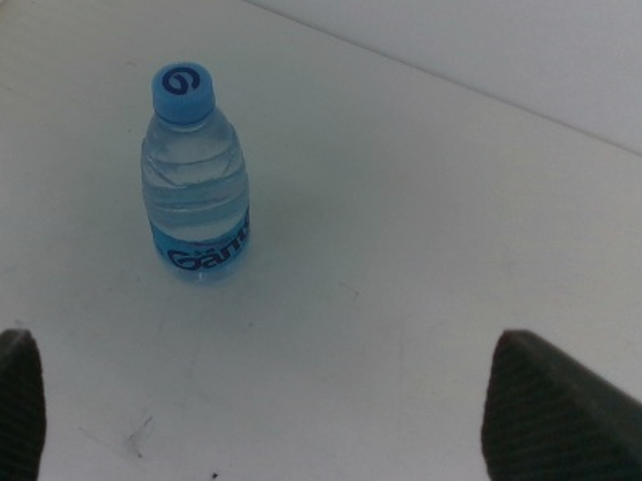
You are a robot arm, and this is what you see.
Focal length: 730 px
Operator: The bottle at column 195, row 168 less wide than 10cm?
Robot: Yes
